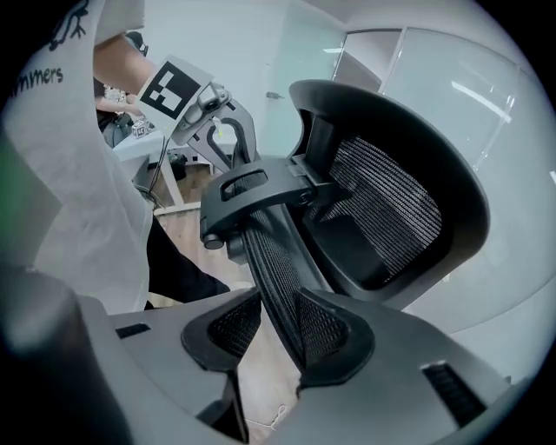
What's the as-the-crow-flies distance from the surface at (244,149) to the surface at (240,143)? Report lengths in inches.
0.5 inches
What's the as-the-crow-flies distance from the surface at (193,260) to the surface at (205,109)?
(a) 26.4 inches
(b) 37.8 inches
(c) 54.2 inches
(b)
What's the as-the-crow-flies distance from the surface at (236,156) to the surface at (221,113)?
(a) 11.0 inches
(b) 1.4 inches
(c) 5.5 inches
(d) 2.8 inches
(d)
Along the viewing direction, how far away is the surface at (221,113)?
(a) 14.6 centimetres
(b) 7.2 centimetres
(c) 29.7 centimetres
(a)
